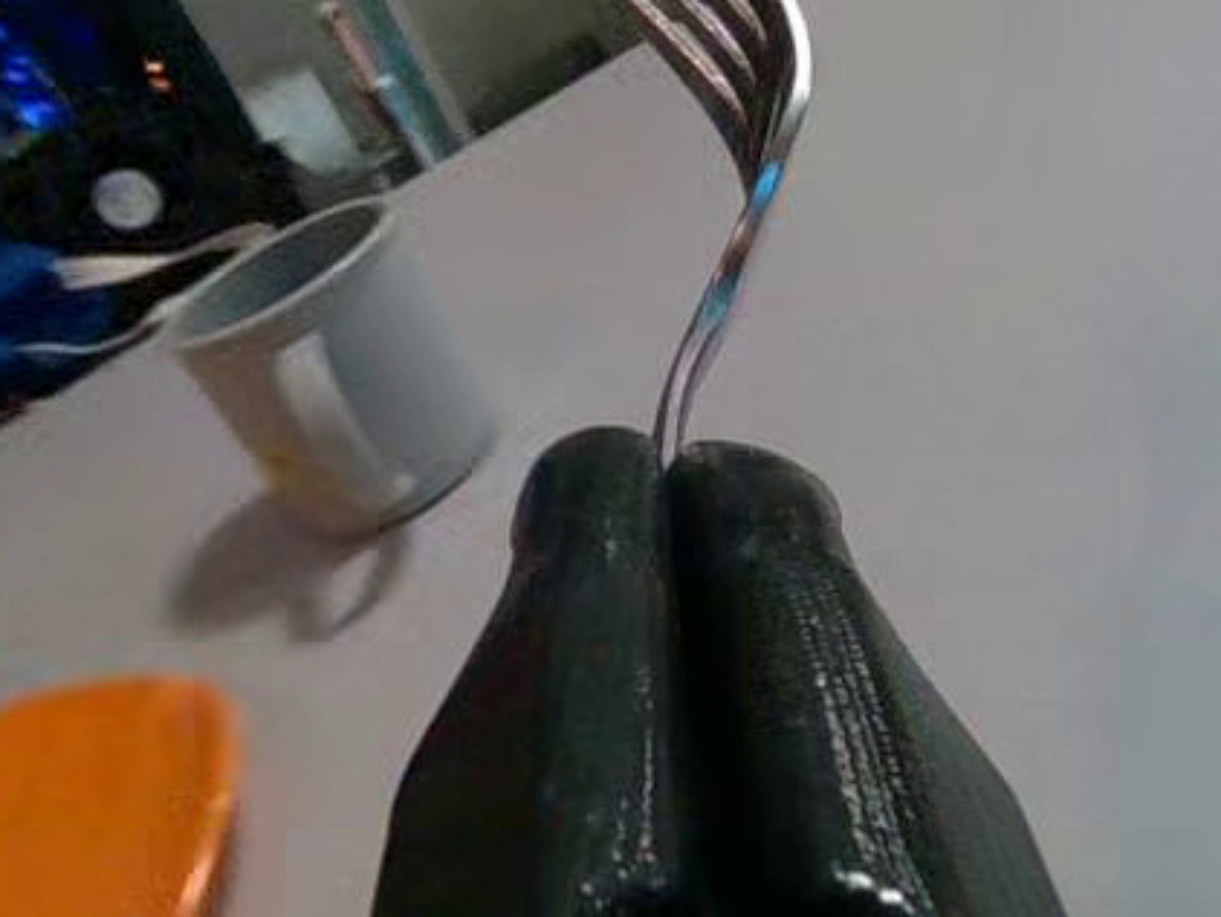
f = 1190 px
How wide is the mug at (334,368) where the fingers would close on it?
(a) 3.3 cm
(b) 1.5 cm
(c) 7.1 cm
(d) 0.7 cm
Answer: (c)
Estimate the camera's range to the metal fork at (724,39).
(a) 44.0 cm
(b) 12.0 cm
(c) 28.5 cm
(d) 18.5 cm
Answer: (b)
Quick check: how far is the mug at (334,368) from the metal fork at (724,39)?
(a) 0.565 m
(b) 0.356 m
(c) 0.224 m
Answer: (c)
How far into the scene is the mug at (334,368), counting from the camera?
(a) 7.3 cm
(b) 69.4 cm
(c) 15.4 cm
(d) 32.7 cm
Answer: (d)
